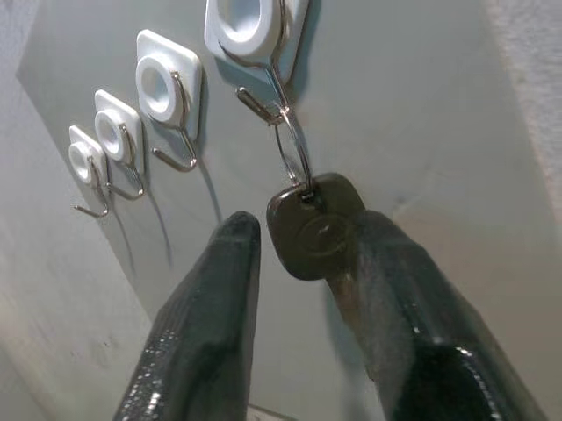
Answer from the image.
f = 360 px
the key near (314, 226) camera distance ... 116 millimeters.
the point at (539, 303) camera distance ... 94 millimeters.
the point at (425, 197) camera distance ... 102 millimeters.
the point at (90, 264) camera distance ... 330 millimeters.
the point at (39, 57) camera distance ... 225 millimeters.
the point at (128, 119) camera distance ... 183 millimeters.
the point at (325, 92) camera depth ... 110 millimeters.
depth to the point at (144, 245) ... 236 millimeters.
